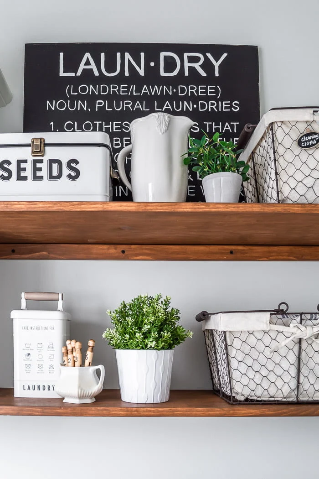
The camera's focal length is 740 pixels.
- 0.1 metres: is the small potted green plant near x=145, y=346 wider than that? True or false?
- true
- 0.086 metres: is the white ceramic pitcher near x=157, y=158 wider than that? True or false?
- true
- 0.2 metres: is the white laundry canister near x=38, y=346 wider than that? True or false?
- false
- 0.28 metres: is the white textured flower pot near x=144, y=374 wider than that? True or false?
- false
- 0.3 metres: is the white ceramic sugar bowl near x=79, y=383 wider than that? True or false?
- false
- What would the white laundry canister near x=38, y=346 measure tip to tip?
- approximately 25.0 centimetres
